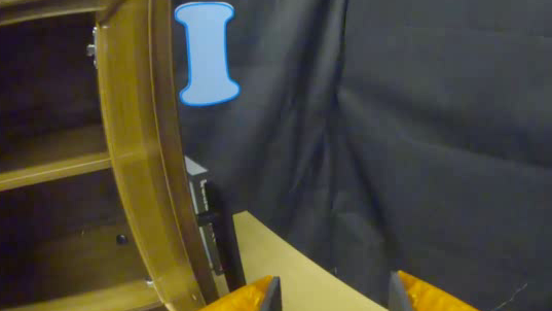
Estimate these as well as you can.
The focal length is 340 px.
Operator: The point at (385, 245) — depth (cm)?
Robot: About 108 cm
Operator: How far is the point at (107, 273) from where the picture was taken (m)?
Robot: About 0.56 m
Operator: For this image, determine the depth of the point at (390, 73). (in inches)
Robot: About 37 in
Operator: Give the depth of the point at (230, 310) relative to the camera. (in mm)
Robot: About 118 mm
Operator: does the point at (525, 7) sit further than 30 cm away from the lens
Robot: Yes
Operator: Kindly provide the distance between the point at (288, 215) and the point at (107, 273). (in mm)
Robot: About 755 mm
